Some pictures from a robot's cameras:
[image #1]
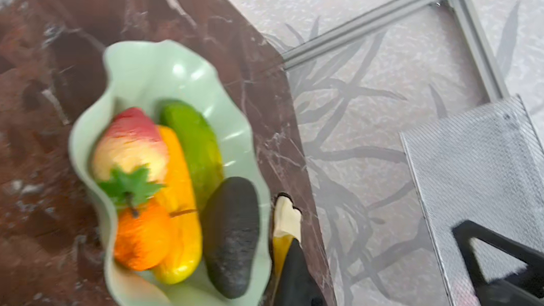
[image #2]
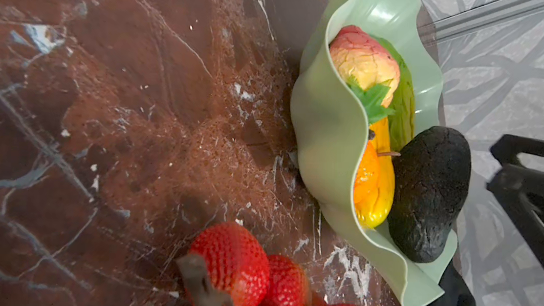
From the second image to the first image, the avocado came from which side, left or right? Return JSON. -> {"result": "right"}
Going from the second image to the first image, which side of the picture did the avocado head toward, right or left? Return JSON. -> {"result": "left"}
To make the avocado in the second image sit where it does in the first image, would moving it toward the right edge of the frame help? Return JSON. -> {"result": "no"}
